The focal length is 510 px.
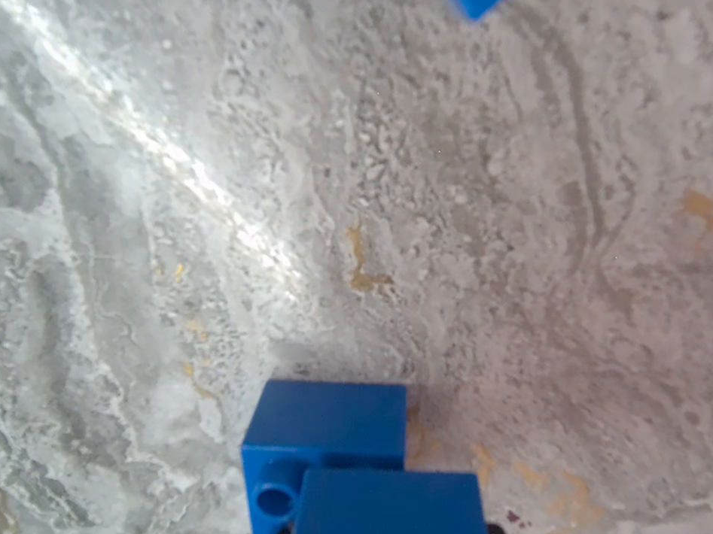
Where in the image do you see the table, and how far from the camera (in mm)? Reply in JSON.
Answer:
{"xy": [50, 177], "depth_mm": 101}

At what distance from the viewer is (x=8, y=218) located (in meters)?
0.10

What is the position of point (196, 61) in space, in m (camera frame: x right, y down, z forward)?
(-0.027, -0.033, 0.089)

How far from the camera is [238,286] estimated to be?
106 millimetres

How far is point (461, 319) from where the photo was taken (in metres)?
0.10

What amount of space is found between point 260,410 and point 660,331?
84 millimetres

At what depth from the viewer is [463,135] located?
0.09 meters

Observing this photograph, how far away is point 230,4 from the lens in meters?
0.09

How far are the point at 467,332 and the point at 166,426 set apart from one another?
75mm

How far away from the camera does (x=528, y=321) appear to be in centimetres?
10.3

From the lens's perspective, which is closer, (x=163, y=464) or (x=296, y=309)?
(x=296, y=309)

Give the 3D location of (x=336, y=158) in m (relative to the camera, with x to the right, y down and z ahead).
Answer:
(-0.003, -0.019, 0.093)

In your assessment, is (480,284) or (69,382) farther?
(69,382)

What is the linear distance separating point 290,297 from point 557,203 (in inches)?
2.18

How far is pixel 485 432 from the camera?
0.12 metres

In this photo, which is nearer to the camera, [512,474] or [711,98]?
[711,98]

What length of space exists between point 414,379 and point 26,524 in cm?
11.6

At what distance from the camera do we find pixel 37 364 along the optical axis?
120 millimetres
